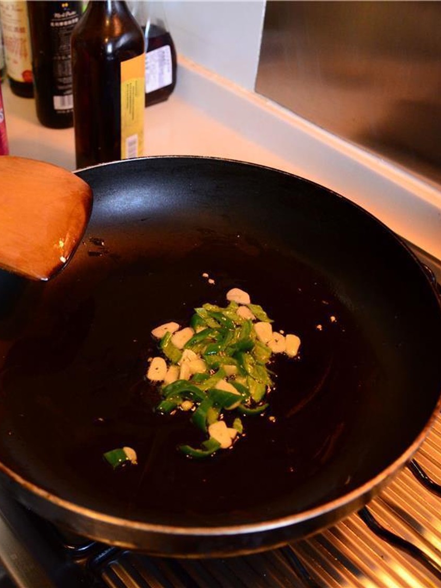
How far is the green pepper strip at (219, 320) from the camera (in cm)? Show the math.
Endpoints: (207, 314), (235, 315)
Real size ≈ 3.0 cm
Size in pixels = √((235 - 207)² + (315 - 314)²) = 28 px
Focal length ≈ 670 px
Depth = focal length · real size / size in pixels = 670 · 3.0 / 28 = 71.8 cm
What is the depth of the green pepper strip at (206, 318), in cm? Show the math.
Endpoints: (192, 324), (220, 324)
Real size ≈ 3.0 cm
Size in pixels = 220 - 192 = 28 px
Depth = focal length · real size / size in pixels = 670 · 3.0 / 28 = 71.8 cm
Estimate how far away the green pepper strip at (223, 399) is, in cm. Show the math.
Endpoints: (207, 393), (240, 402)
Real size ≈ 3.2 cm
Size in pixels = √((240 - 207)² + (402 - 393)²) = 34 px
Depth = focal length · real size / size in pixels = 670 · 3.2 / 34 = 63.1 cm
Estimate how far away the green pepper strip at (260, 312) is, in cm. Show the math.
Endpoints: (246, 306), (271, 321)
Real size ≈ 3.2 cm
Size in pixels = √((271 - 246)² + (321 - 306)²) = 29 px
Depth = focal length · real size / size in pixels = 670 · 3.2 / 29 = 73.9 cm
